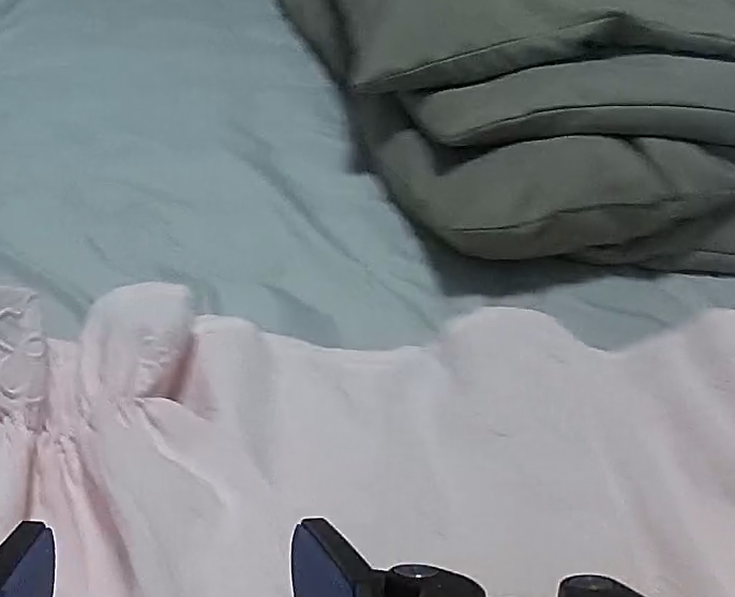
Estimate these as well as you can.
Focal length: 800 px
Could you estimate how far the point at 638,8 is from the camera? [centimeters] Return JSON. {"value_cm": 52.0}
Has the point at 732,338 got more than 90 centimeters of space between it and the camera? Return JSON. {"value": false}
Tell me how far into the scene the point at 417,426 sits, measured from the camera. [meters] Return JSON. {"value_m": 0.350}
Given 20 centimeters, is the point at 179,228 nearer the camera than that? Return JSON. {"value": false}
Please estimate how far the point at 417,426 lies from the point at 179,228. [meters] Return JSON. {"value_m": 0.184}
